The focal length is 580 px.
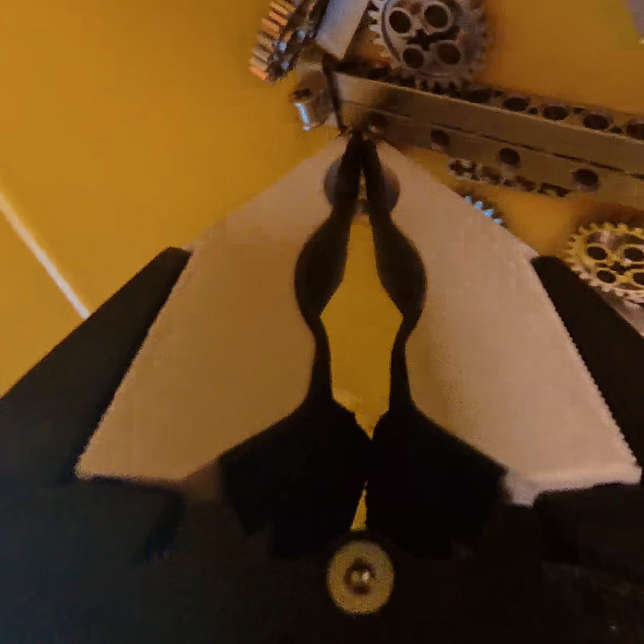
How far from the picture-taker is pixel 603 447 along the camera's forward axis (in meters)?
0.07

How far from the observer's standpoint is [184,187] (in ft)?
0.39

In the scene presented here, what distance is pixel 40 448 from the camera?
74 millimetres

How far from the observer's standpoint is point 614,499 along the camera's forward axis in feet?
0.21

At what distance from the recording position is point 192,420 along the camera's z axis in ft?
0.25

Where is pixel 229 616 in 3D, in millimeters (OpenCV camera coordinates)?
(-7, 23, 56)

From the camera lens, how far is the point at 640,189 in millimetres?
106

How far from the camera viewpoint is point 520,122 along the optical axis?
10.7cm

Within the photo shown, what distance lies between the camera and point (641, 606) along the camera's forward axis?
54 millimetres

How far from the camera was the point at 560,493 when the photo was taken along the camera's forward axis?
6.6 centimetres

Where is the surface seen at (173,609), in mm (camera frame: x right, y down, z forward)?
(-12, 23, 57)

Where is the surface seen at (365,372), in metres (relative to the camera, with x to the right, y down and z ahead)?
(0.013, 0.011, 0.161)
